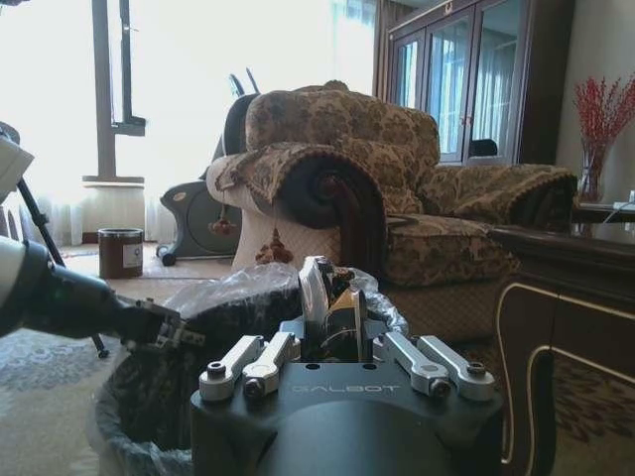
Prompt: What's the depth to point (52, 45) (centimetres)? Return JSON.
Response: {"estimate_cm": 273.0}

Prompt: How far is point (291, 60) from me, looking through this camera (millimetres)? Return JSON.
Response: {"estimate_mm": 3510}

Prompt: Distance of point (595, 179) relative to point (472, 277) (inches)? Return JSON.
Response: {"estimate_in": 67.3}

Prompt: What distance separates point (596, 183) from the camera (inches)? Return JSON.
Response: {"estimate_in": 92.5}

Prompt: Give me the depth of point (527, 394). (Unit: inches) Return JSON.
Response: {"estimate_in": 27.6}

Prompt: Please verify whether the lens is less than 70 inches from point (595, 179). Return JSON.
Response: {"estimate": false}

